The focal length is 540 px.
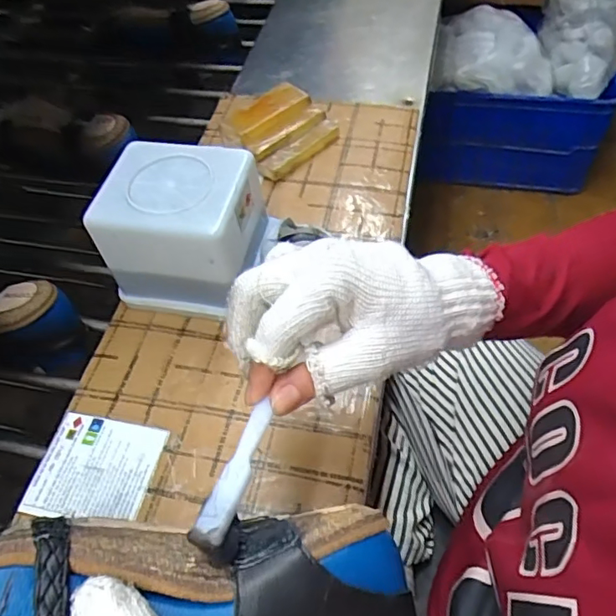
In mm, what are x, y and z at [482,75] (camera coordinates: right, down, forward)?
(448, -597, 1378)

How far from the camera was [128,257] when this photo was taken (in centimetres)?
40.8

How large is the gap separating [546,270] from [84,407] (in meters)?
0.34

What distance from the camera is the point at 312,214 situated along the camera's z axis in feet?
1.73

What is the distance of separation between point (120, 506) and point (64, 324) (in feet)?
0.61

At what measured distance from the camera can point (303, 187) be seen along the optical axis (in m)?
0.54

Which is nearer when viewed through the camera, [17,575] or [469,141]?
[17,575]

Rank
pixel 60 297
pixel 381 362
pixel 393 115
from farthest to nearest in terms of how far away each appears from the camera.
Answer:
pixel 393 115 → pixel 60 297 → pixel 381 362

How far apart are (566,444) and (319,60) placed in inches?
24.51

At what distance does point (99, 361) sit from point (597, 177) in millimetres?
1726

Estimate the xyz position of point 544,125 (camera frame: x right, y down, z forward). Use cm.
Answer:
(63.5, -48.9, 144.1)

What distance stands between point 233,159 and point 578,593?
344mm

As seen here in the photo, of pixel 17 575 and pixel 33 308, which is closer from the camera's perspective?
pixel 17 575

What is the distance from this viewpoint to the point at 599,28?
4.504 feet

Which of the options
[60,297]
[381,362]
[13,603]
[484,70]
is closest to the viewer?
[13,603]

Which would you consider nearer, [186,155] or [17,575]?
[17,575]

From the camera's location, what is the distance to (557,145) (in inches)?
59.22

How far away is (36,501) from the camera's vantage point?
375 mm

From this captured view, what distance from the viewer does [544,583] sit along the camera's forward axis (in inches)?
7.83

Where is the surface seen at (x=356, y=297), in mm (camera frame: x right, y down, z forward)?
(23, -5, 259)

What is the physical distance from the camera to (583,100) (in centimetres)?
138.0

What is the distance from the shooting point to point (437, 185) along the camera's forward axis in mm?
1604

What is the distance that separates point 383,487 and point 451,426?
86mm
